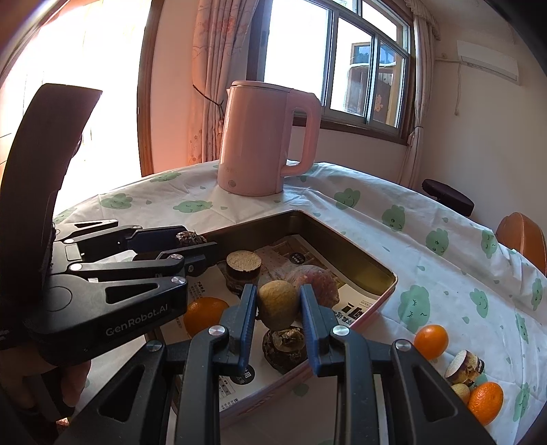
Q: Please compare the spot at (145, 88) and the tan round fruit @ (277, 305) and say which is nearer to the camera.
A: The tan round fruit @ (277, 305)
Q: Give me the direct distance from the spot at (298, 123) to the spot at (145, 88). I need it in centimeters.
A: 89.2 centimeters
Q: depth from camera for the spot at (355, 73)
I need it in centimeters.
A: 122.0 centimeters
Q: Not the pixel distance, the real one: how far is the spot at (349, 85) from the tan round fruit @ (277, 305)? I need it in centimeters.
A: 177.4 centimeters
